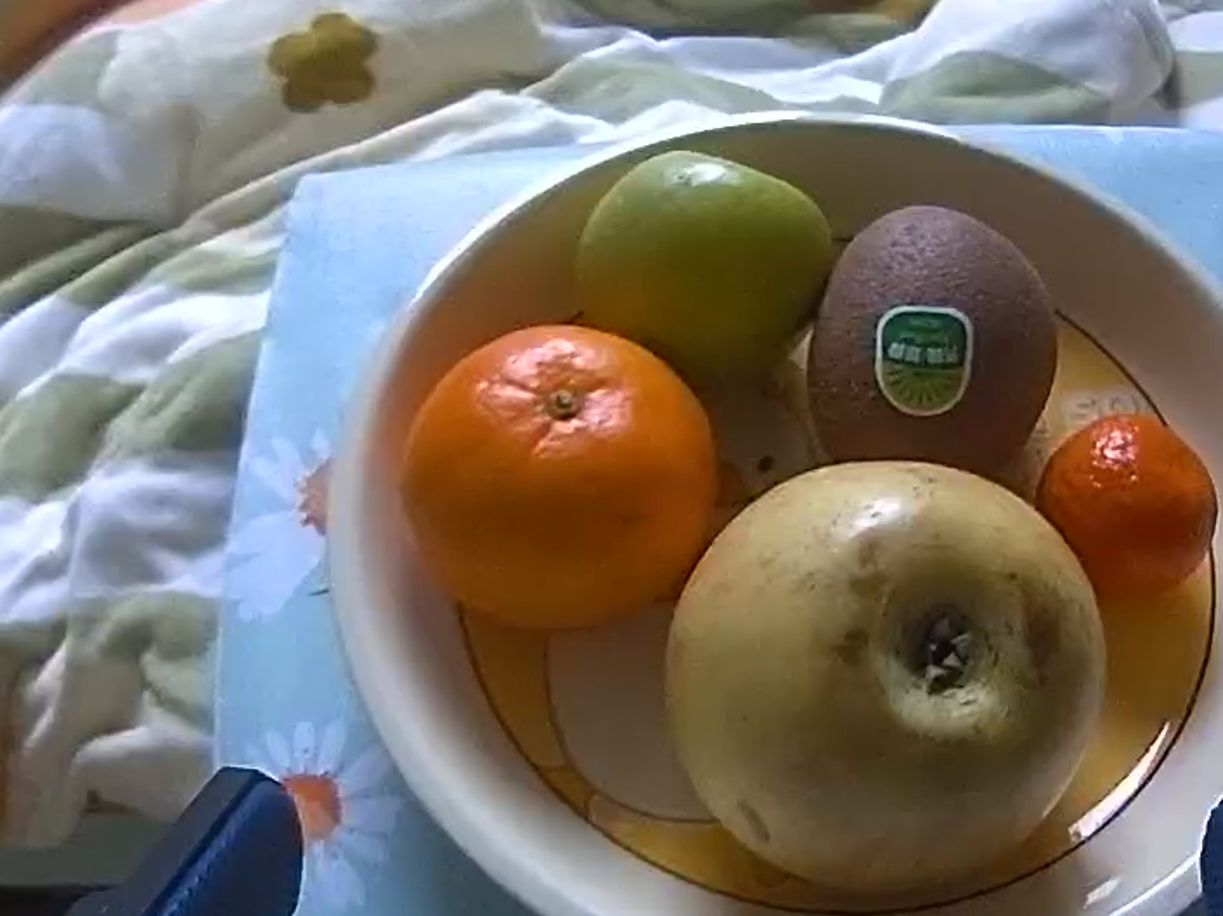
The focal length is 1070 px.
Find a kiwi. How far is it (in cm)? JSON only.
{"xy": [934, 340], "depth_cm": 19.6}
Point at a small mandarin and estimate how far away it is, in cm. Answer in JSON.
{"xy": [1130, 504], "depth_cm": 19.3}
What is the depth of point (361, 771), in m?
0.196
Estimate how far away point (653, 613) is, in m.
0.211
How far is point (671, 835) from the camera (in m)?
0.187
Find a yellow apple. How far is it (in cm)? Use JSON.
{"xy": [882, 677], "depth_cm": 14.4}
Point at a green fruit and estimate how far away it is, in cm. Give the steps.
Position in the image: (705, 262)
Edge pixels: (599, 199), (806, 323)
Apparent size = √((806 − 599)² + (323 − 199)²) = 241 px
Physical size ≈ 4.9 cm
Depth = focal length × physical size ÷ apparent size = 1070 × 4.9 ÷ 241 = 21.8 cm
